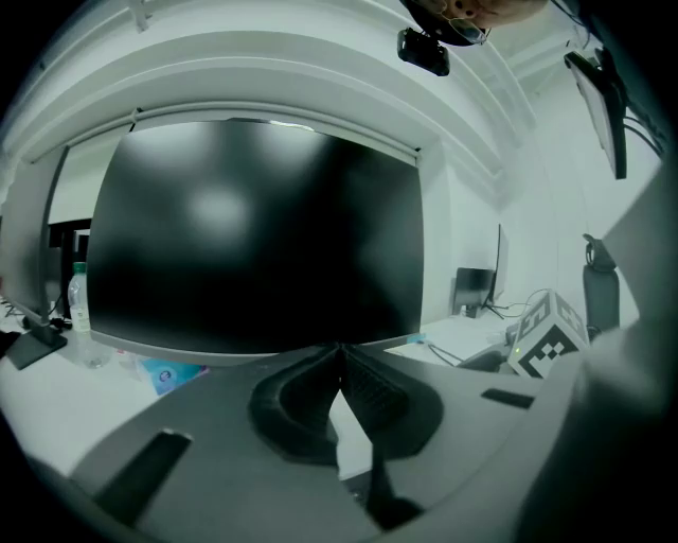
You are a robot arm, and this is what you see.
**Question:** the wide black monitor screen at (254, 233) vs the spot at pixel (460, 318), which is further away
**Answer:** The spot at pixel (460, 318)

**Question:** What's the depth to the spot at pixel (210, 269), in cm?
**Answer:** 14.4 centimetres

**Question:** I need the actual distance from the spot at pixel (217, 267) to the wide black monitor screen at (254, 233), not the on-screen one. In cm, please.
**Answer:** 5.5 centimetres

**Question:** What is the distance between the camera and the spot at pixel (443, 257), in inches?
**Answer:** 29.4 inches

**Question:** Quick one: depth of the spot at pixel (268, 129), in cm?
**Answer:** 15.8 centimetres

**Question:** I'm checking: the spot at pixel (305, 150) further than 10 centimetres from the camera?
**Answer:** Yes

